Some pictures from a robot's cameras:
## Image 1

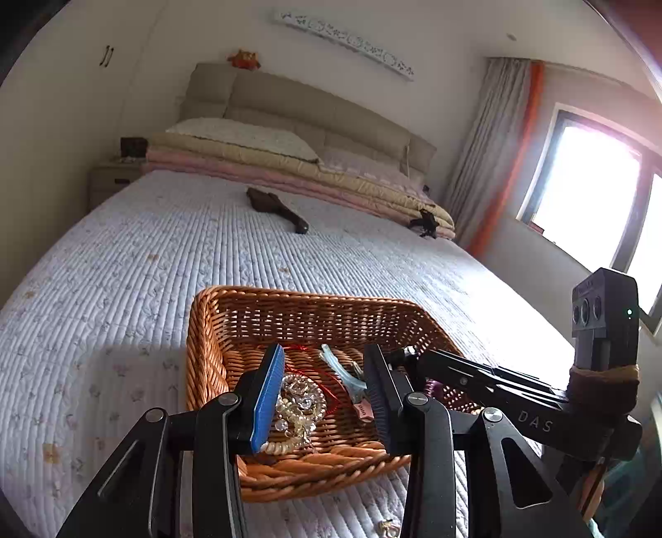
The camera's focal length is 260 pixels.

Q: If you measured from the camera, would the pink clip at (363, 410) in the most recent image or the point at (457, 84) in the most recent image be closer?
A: The pink clip at (363, 410) in the most recent image
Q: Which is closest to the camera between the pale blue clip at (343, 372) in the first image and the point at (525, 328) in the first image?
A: The pale blue clip at (343, 372) in the first image
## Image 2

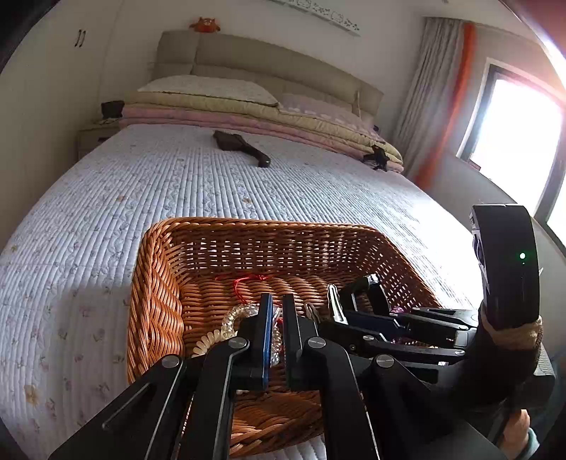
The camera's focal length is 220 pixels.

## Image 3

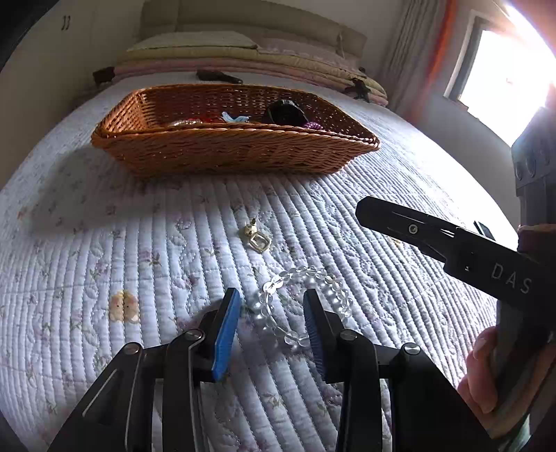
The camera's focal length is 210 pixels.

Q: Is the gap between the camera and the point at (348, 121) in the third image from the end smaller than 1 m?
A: No
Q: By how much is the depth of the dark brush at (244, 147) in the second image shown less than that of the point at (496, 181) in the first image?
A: 1.028 m
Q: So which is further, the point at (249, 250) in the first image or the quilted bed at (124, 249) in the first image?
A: The point at (249, 250) in the first image
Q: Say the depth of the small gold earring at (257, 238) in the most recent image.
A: 0.161 m
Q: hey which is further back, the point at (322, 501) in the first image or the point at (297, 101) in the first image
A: The point at (297, 101) in the first image
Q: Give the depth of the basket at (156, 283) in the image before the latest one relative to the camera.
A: 0.140 m
